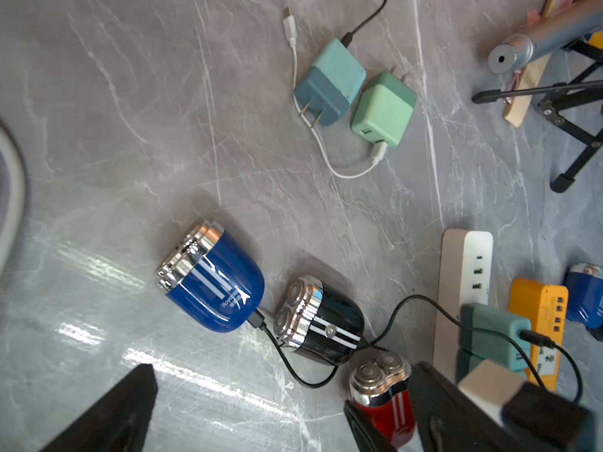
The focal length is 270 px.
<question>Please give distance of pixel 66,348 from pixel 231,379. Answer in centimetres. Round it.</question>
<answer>12</answer>
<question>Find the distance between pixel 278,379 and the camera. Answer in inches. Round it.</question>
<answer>9</answer>
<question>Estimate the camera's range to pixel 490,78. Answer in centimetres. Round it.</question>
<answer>31</answer>
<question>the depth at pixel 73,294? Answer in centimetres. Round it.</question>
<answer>17</answer>
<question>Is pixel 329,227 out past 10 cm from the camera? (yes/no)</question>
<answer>Yes.</answer>
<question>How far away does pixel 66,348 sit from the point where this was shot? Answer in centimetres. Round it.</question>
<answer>17</answer>
